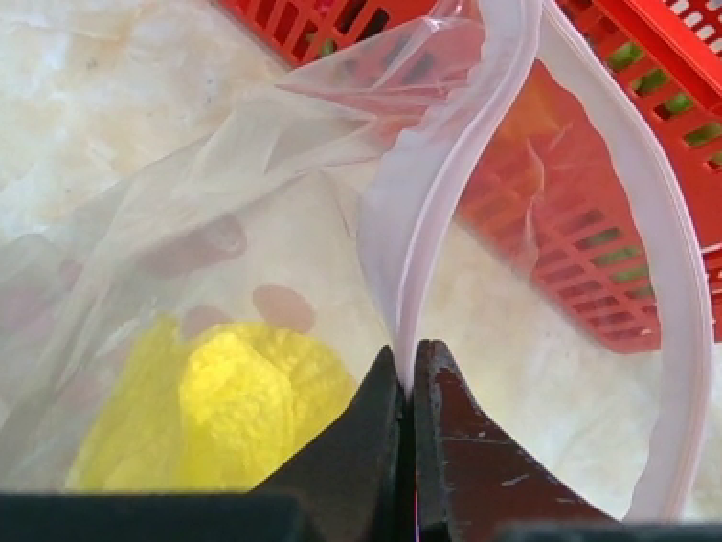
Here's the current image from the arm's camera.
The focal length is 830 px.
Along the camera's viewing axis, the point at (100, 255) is 42 cm out.
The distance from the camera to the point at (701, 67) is 31 cm.
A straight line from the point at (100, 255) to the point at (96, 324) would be 4 cm long.
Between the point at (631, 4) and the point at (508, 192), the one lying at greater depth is the point at (508, 192).
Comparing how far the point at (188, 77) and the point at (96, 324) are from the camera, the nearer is the point at (96, 324).
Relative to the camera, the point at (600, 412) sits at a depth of 54 cm.
